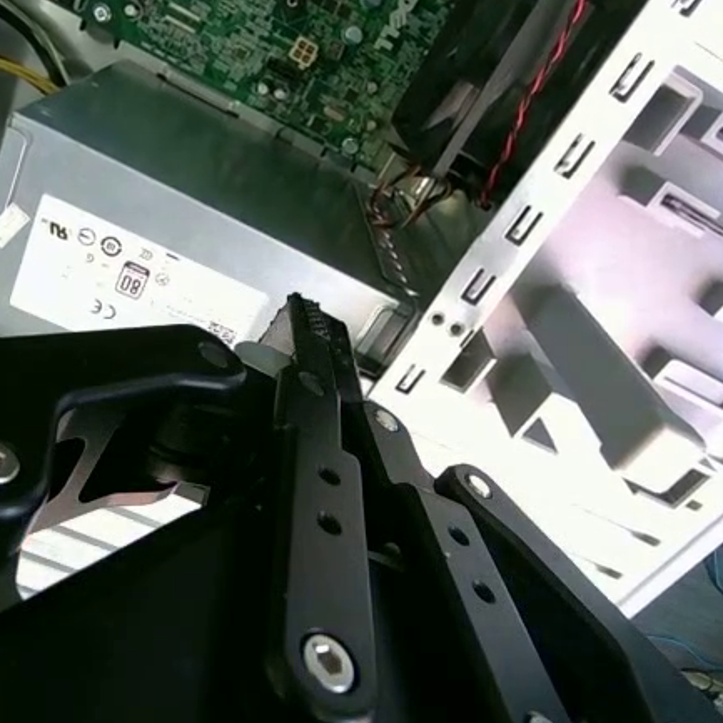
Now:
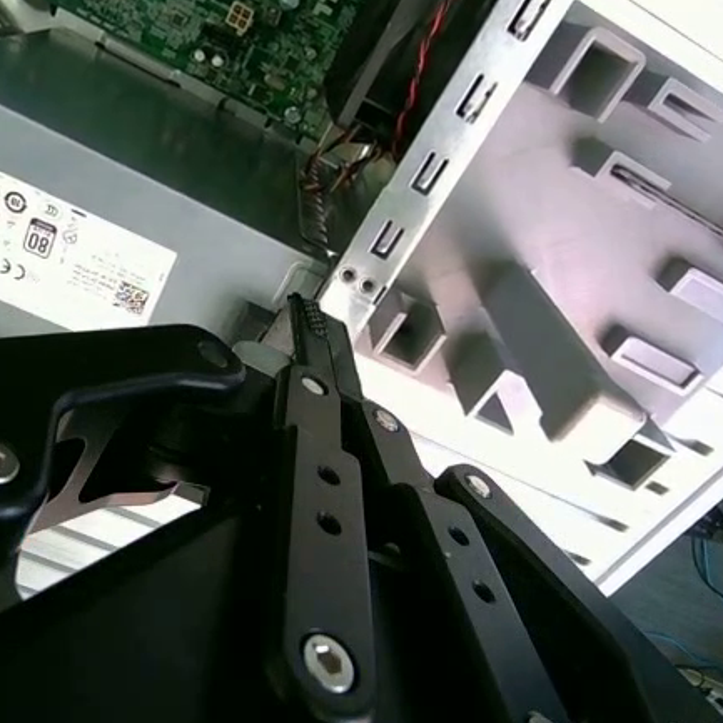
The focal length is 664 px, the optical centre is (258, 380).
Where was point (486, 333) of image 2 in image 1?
[530, 355]
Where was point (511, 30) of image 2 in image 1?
[613, 93]
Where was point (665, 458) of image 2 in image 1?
[706, 478]
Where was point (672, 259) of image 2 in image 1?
[715, 284]
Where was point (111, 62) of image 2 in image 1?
[172, 93]
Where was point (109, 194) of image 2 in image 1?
[203, 239]
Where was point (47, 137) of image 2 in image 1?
[147, 185]
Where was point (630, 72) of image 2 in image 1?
[687, 108]
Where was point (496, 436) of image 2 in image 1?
[540, 456]
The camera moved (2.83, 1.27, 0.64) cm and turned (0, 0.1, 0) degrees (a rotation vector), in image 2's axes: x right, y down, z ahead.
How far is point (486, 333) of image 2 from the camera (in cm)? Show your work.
Match in image 1: (530, 355)
Lens distortion: small
Without the rotation = (530, 355) rotated by (0, -0.1, 0) degrees = (529, 355)
Parallax in x = 529 - 486 = 43 px
Pixels from centre = 529 - 258 = 271 px
Depth = (focal length * move right - pixels from centre * move ahead) / parallax = (664 * 2.83 - 271 * 0.64) / 43 = (1879.12 - 173.44) / 43 = 1705.68 / 43 = 39.7 cm
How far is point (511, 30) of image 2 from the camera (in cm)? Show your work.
Match in image 1: (613, 93)
Lens distortion: small
Without the rotation = (613, 93) rotated by (0, -0.1, 0) degrees = (612, 93)
Parallax in x = 612 - 511 = 101 px
Pixels from centre = 612 - 258 = 354 px
Depth = (focal length * move right - pixels from centre * move ahead) / parallax = (664 * 2.83 - 354 * 0.64) / 101 = (1879.12 - 226.56) / 101 = 1652.56 / 101 = 16.4 cm
